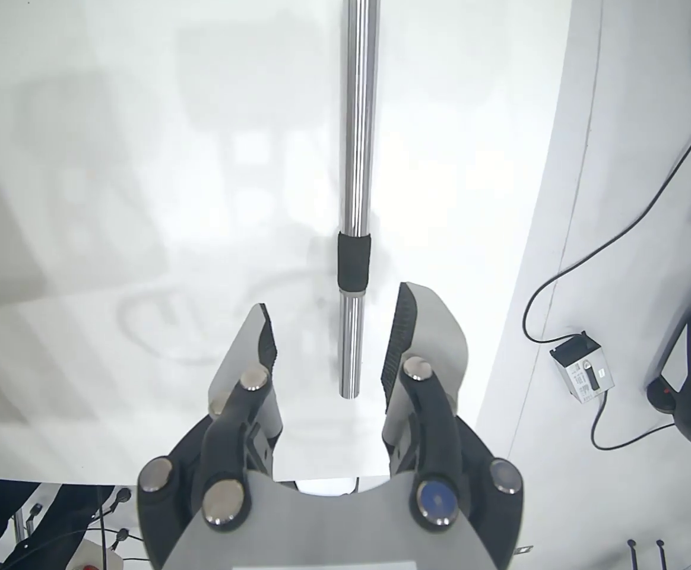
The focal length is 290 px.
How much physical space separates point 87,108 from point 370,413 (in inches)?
10.69

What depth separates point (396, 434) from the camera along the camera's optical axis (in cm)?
8.3

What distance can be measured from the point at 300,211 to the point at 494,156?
11.1cm

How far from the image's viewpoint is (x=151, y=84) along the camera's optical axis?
0.136 meters

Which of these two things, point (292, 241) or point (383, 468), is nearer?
point (292, 241)

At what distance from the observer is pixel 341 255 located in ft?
0.546

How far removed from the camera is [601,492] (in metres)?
1.318

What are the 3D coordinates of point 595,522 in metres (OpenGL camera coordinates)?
(1.426, -1.352, -1.454)

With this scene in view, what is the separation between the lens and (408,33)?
0.129m

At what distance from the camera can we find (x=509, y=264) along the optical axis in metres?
0.180

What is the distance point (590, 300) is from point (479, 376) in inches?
36.35

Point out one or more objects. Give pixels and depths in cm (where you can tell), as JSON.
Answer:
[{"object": "small power box", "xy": [583, 366], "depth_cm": 86.9}, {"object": "black band", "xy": [354, 261]}]

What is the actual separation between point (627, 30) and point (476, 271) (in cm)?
88.5

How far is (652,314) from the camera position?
901 mm

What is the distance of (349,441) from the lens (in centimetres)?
25.4

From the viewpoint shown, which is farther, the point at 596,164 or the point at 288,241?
the point at 596,164

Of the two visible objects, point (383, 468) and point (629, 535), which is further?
point (629, 535)

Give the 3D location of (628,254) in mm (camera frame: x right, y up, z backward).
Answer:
(851, 90, -811)
